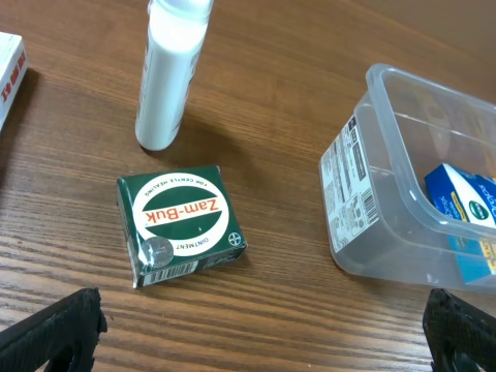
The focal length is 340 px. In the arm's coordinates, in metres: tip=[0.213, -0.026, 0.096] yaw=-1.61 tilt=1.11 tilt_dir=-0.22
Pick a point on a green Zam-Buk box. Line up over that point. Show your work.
Green Zam-Buk box: at (183, 231)
Where the gripper would land: (188, 361)
Offset right in the picture ≈ -0.017 m
Offset up in the picture ≈ 0.060 m
Picture right, in the arm's axes = (cos(yaw), sin(yaw)) = (cos(-1.61), sin(-1.61)) = (-0.039, -0.999)
Picture up, in the arm's axes = (-sin(yaw), cos(yaw)) = (0.999, -0.039)
Move = offset right × picture right + offset up × picture up = -0.017 × (-0.039, -0.999) + 0.060 × (0.999, -0.039) = (0.061, 0.015) m
Goal = tip + move = (0.213, -0.026) + (0.061, 0.015) = (0.274, -0.011) m
Length of the move = √(0.061² + 0.015²) = 0.063 m
Lined up already (within 0.02 m)? 0.063 ≥ 0.02, so no
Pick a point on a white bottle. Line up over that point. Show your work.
White bottle: at (178, 16)
Where the gripper would land: (188, 361)
Offset right in the picture ≈ -0.046 m
Offset up in the picture ≈ 0.147 m
Picture right, in the arm's axes = (cos(yaw), sin(yaw)) = (cos(-1.61), sin(-1.61)) = (-0.039, -0.999)
Picture up, in the arm's axes = (-sin(yaw), cos(yaw)) = (0.999, -0.039)
Move = offset right × picture right + offset up × picture up = -0.046 × (-0.039, -0.999) + 0.147 × (0.999, -0.039) = (0.149, 0.040) m
Goal = tip + move = (0.213, -0.026) + (0.149, 0.040) = (0.362, 0.014) m
Length of the move = √(0.149² + 0.040²) = 0.154 m
Lined up already (within 0.02 m)? 0.154 ≥ 0.02, so no
